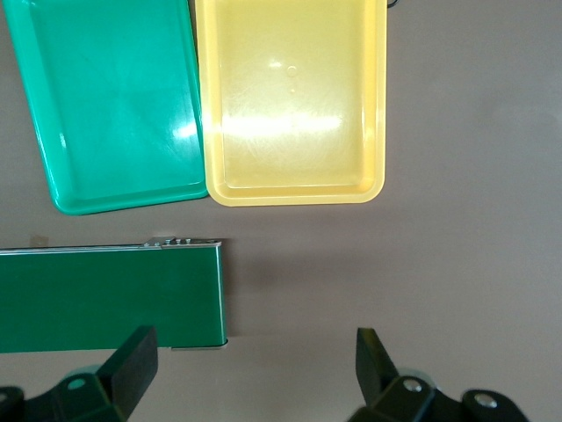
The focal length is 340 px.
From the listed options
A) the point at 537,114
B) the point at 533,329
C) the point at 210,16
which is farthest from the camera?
the point at 533,329

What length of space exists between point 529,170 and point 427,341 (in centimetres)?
32.1

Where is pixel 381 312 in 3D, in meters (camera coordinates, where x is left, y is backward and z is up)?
(-0.163, -0.564, -0.166)

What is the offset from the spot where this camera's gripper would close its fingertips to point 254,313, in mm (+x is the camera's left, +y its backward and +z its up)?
(37, -399, -107)

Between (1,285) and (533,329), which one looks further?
(533,329)

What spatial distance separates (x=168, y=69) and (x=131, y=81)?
0.193 feet

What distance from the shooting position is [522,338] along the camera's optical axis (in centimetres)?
57.1

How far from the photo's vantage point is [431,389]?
0.103 m

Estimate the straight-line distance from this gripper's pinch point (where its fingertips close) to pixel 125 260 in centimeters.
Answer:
38.0

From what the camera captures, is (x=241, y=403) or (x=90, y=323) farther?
(x=241, y=403)

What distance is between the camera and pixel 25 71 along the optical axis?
48.3 cm

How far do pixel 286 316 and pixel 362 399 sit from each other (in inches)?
8.04

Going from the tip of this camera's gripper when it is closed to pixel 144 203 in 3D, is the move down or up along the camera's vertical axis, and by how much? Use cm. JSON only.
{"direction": "up", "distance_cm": 7.3}

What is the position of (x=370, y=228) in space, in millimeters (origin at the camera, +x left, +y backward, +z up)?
(-138, -541, -25)

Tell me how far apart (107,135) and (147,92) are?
0.301 feet

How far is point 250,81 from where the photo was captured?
506 millimetres

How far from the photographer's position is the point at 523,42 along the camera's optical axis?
49.9cm

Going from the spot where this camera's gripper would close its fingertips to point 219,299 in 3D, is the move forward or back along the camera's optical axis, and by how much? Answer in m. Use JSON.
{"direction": "forward", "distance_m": 0.329}

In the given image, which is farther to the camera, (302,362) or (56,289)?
(302,362)

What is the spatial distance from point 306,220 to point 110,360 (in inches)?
17.05

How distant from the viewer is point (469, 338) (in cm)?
57.1

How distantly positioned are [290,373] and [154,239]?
319 mm

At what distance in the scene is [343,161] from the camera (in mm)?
524

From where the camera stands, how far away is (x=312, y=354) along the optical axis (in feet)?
1.885

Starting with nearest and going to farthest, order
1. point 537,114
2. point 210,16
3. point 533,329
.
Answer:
point 210,16
point 537,114
point 533,329

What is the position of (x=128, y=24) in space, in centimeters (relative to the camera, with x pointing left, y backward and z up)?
(22.7, -49.4, 27.6)

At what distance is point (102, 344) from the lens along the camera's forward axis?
49.6 cm
